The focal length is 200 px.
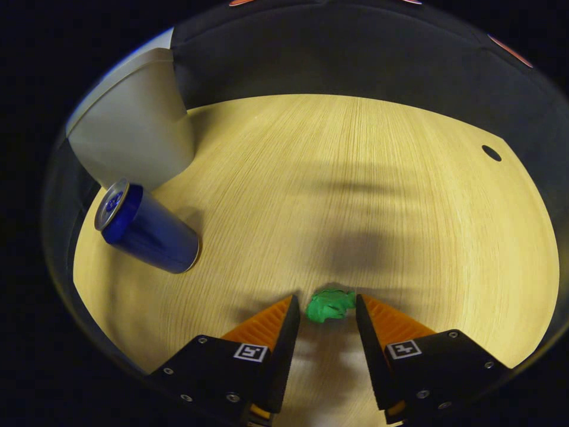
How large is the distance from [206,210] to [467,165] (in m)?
0.34

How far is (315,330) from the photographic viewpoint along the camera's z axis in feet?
0.39

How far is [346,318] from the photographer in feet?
0.39

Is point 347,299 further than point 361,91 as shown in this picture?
No

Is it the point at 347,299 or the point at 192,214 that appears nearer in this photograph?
the point at 347,299

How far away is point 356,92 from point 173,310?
50.2cm

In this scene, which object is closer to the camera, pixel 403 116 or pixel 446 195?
pixel 446 195

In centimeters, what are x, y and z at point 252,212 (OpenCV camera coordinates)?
(-3.1, -0.2, 18.5)

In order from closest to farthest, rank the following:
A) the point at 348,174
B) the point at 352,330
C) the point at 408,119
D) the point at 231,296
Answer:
the point at 352,330
the point at 231,296
the point at 348,174
the point at 408,119

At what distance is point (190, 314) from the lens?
0.14 metres

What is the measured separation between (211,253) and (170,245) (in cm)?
4.4

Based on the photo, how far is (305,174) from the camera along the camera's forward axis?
0.650ft

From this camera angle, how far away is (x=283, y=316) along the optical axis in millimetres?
103

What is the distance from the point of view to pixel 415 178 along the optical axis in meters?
0.17

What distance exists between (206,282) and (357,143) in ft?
0.80

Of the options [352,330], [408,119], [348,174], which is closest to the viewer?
[352,330]

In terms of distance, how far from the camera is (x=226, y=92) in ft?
1.34

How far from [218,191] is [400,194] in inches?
7.81

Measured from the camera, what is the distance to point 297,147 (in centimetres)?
22.8

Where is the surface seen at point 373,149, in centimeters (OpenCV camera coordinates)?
(10.6, -9.1, 20.4)

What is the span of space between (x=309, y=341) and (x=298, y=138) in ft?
0.84

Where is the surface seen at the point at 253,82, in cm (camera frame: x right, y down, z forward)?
(-9.6, -36.0, 36.2)

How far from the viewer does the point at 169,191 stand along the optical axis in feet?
0.80
